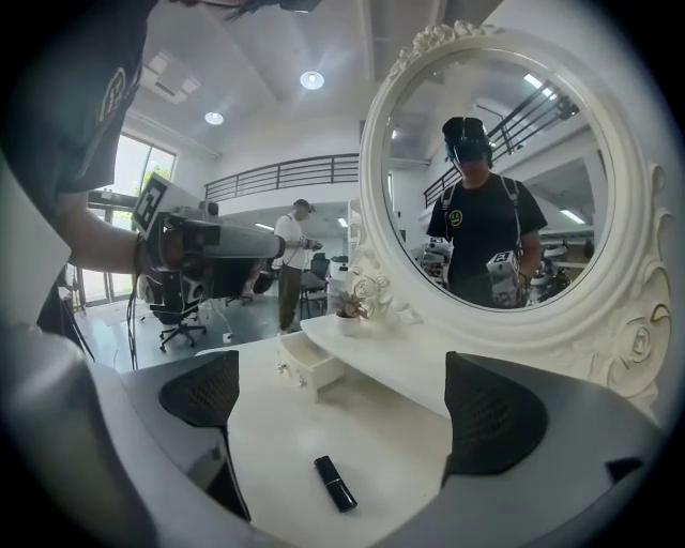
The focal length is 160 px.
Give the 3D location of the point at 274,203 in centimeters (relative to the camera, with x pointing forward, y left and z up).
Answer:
(370.5, 164.2, 177.8)

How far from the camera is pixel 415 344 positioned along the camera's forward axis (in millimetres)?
290

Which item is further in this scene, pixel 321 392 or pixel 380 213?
pixel 380 213

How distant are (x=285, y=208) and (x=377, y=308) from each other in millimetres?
4078

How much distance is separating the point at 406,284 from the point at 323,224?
4698mm

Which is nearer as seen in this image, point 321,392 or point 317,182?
point 321,392

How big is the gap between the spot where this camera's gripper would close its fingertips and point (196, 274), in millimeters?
175

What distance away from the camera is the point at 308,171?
3.531 m

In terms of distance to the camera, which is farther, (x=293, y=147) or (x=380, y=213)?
(x=293, y=147)

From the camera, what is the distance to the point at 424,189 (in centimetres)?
378.4

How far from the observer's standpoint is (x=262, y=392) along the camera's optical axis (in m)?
0.262

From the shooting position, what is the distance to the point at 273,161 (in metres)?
3.575

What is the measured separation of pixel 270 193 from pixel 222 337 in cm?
347.7

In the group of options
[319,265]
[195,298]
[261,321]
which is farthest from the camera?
[319,265]

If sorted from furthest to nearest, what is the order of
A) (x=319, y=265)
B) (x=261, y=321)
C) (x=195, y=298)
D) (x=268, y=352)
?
(x=319, y=265), (x=261, y=321), (x=268, y=352), (x=195, y=298)

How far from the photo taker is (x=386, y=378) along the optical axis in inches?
8.29

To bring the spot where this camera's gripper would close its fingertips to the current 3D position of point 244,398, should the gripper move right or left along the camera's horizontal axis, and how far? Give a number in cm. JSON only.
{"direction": "left", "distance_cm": 17.4}

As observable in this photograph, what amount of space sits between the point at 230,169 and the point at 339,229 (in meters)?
3.781

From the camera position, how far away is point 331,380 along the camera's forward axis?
0.289 metres

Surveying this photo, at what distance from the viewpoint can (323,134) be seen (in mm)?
3371

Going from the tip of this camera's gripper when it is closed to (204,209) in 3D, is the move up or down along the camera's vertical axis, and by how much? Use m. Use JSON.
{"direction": "up", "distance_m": 0.139}

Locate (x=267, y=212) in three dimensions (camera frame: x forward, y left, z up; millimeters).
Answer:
(3942, 1944, 1662)

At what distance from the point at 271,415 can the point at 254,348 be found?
0.256 m

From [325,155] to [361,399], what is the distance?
4.484 meters

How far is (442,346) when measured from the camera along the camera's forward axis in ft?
0.805

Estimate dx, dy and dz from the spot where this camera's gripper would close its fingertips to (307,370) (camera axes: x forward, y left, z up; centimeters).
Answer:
(14.5, 4.9, -11.1)

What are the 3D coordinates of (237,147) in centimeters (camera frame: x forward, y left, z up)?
(362.6, 309.9, 384.4)
